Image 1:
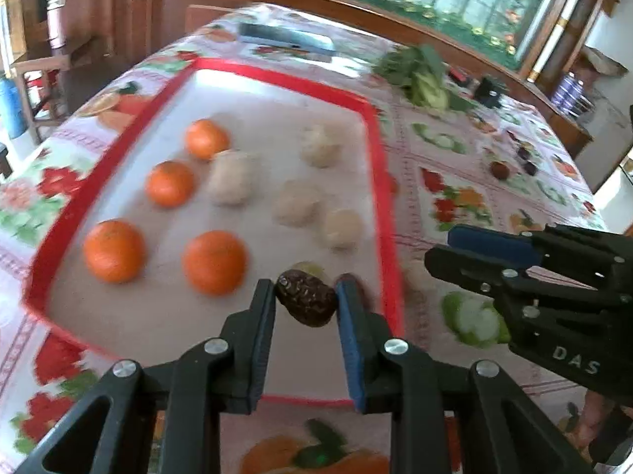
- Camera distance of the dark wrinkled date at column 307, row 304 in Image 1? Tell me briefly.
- I'd say 11.1 cm.
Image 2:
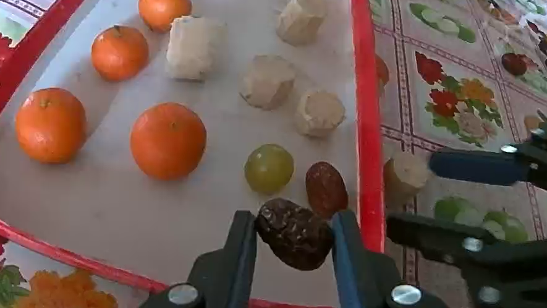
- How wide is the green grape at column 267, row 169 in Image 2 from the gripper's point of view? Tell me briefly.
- About 2.5 cm.
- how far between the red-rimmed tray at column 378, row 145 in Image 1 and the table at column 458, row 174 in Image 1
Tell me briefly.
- It comes to 12.8 cm.
